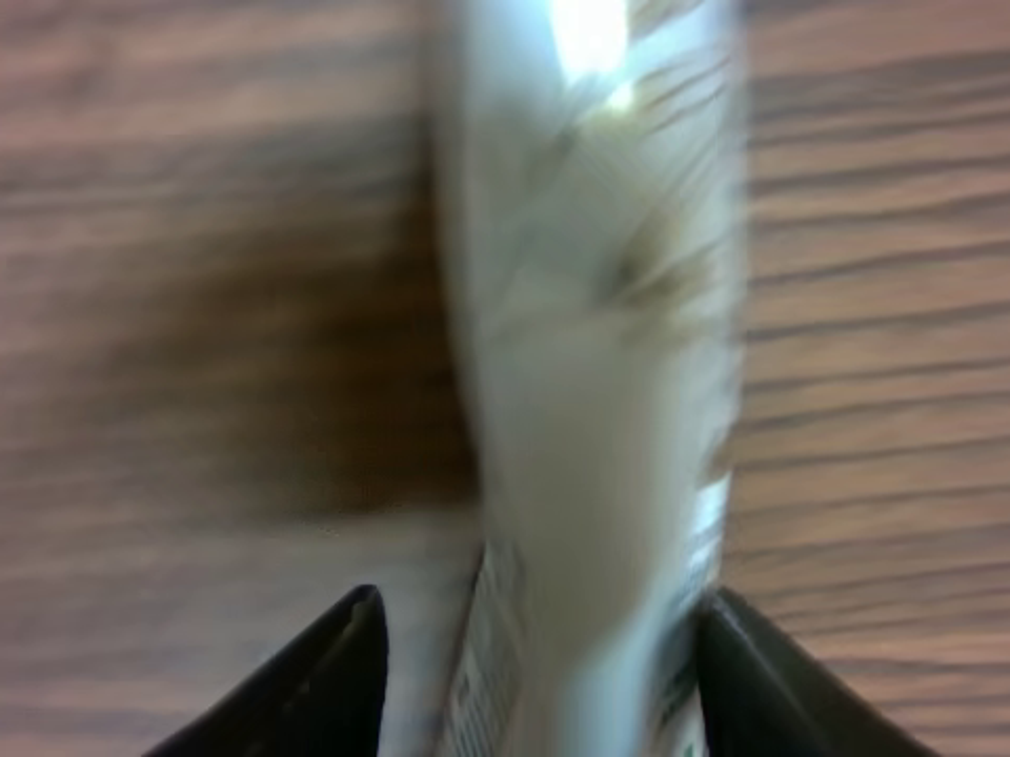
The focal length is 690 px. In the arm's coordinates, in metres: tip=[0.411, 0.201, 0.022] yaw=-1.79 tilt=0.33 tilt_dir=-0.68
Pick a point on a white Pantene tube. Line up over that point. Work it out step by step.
White Pantene tube: at (594, 83)
Spot straight below the gripper: (523, 574)
Error right in the picture ≈ 0.010 m
Error up in the picture ≈ 0.076 m
Picture right, in the arm's axes = (cos(yaw), sin(yaw)) = (cos(-1.79), sin(-1.79)) = (-0.217, -0.976)
Picture up, in the arm's axes = (-sin(yaw), cos(yaw)) = (0.976, -0.217)
Move = error right × picture right + error up × picture up = 0.010 × (-0.217, -0.976) + 0.076 × (0.976, -0.217) = (0.072, -0.026) m
New position = tip + move = (0.411, 0.201) + (0.072, -0.026) = (0.483, 0.175) m
Distance to move = √(0.072² + (-0.026)²) = 0.077 m
Lined up to begin with (within 0.02 m)? 0.077 ≥ 0.02, so no
